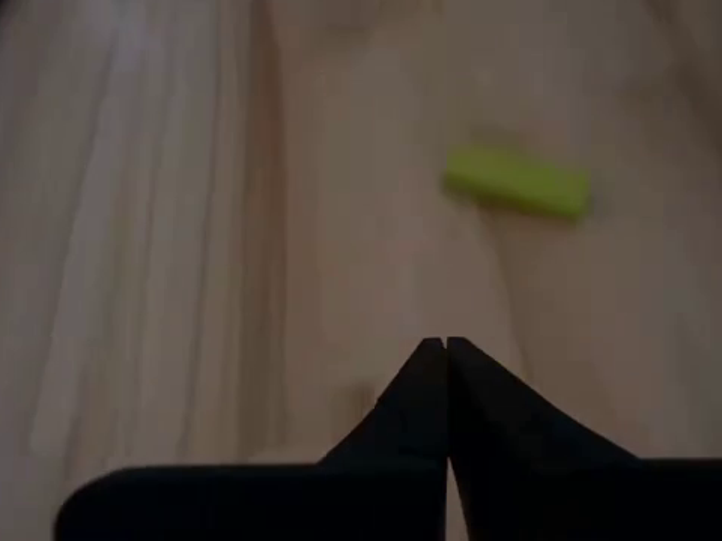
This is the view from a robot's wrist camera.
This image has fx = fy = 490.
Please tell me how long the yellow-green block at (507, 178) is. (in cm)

7.4

